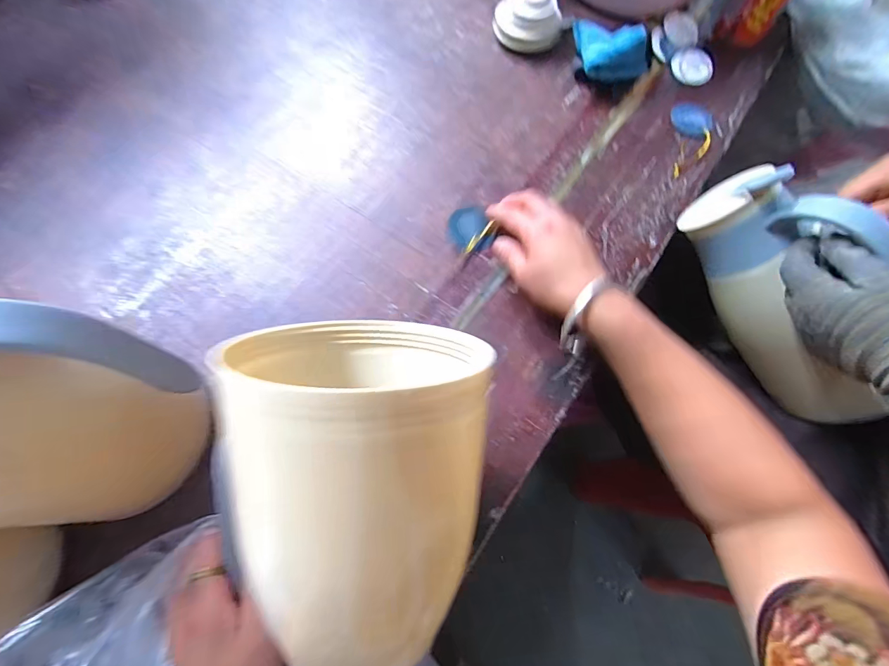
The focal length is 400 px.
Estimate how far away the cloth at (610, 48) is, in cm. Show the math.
Edge pixels: (576, 51), (648, 51)
Real size ≈ 9.0 cm
Size in pixels = 648 - 576 = 72 px
Distance from the camera = focal length × real size / size in pixels = 400 × 9.0 / 72 = 50.0 cm
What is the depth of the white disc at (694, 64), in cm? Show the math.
Edge pixels: (669, 67), (713, 67)
Real size ≈ 5.7 cm
Size in pixels = 713 - 669 = 44 px
Distance from the camera = focal length × real size / size in pixels = 400 × 5.7 / 44 = 51.8 cm
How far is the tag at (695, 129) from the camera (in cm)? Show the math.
Edge pixels: (674, 105), (678, 177)
Real size ≈ 8.6 cm
Size in pixels = √((678 - 674)² + (177 - 105)²) = 72 px
Distance from the camera = focal length × real size / size in pixels = 400 × 8.6 / 72 = 47.8 cm
